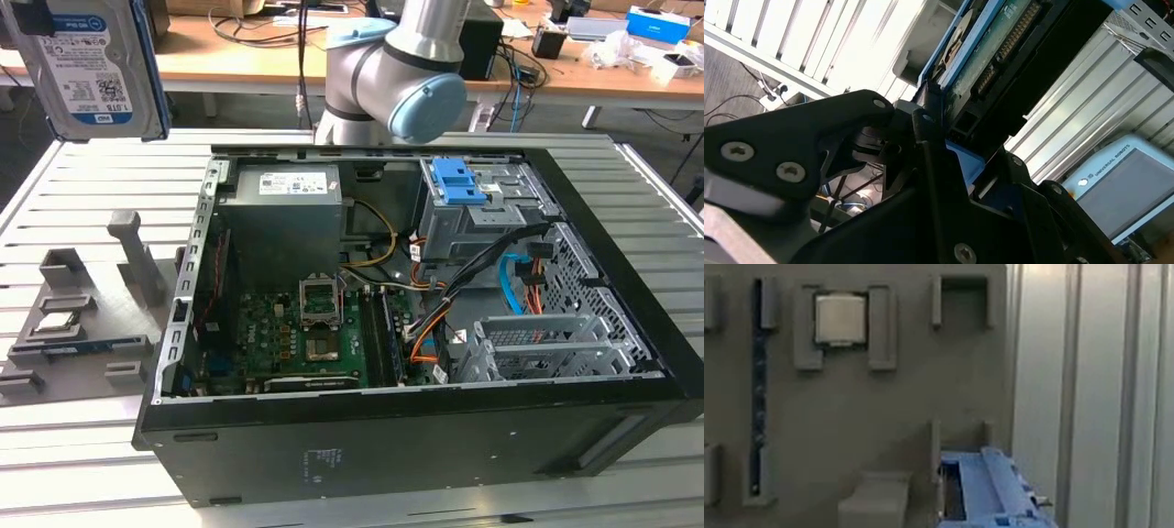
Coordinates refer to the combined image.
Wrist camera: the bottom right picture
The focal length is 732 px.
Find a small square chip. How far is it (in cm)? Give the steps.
Pixel: (844, 317)
Edge pixels: (840, 292), (840, 347)
Apparent size = 347 − 292 = 55 px
Real size ≈ 3.5 cm
Distance = focal length × real size ÷ apparent size = 732 × 3.5 ÷ 55 = 46.6 cm
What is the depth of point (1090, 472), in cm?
48.2
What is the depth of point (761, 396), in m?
0.468
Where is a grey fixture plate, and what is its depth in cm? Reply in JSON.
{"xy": [848, 411], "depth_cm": 47.3}
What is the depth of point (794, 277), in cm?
47.4
